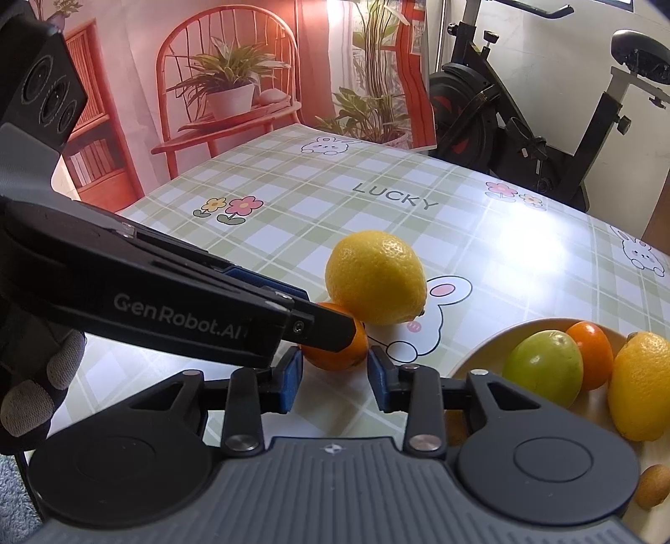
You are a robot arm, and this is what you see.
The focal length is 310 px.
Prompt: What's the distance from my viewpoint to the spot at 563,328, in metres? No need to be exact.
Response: Somewhere near 0.15 m.

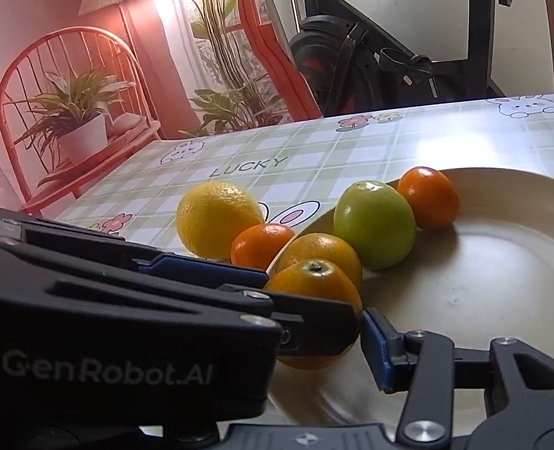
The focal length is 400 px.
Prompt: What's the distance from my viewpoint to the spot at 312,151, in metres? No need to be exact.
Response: Somewhere near 0.42 m.

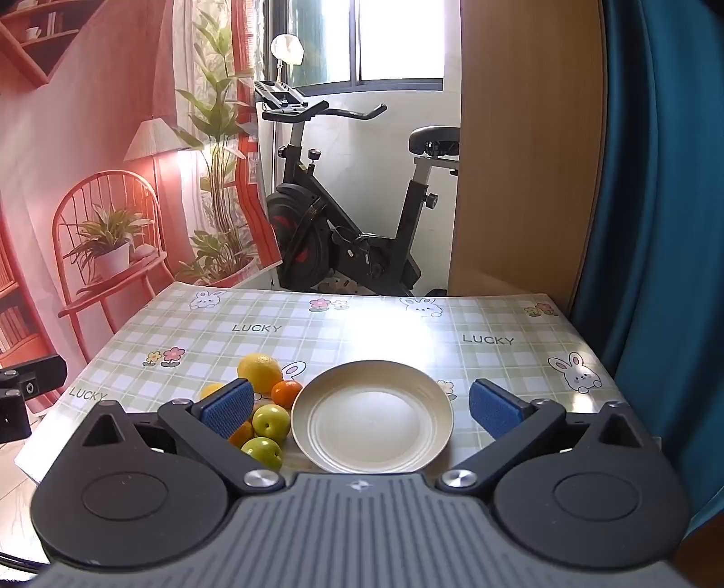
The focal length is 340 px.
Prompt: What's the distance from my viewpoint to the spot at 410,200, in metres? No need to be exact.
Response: Somewhere near 1.13 m.

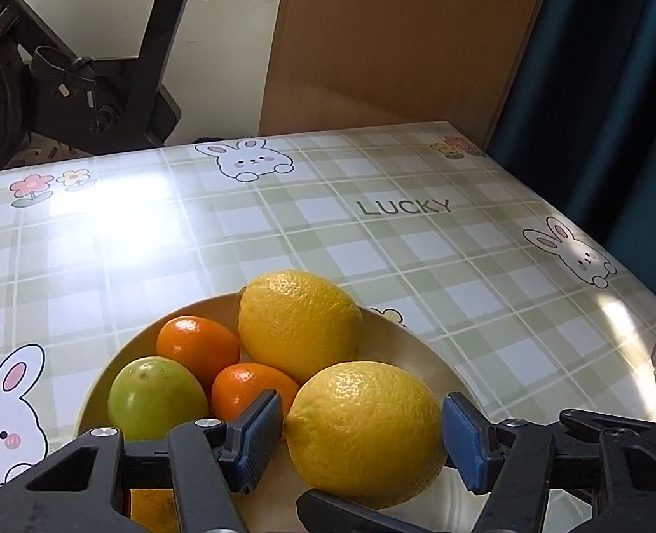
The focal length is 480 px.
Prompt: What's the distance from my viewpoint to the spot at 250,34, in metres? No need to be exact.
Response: Somewhere near 1.14 m.

